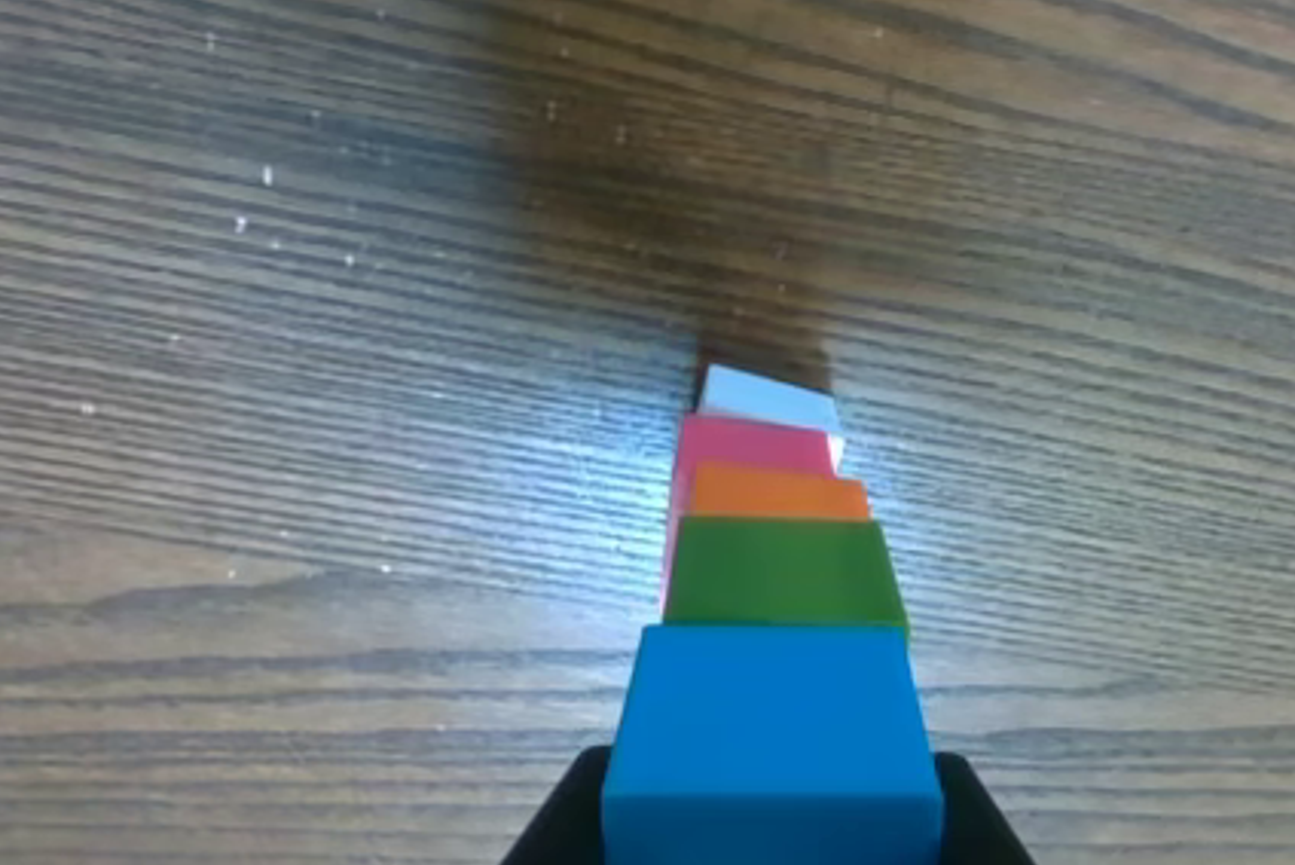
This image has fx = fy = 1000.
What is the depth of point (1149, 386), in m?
0.201
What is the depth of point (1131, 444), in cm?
20.5
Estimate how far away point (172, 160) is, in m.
0.182
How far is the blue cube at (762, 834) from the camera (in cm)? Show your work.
Physical span ≈ 2.5 cm
Opposite edges: (606, 834), (939, 834)
Span in the image = 939 - 606 = 333 px
Distance from the camera = focal length * physical span / span in the image = 1000 * 2.5 / 333 = 7.5 cm
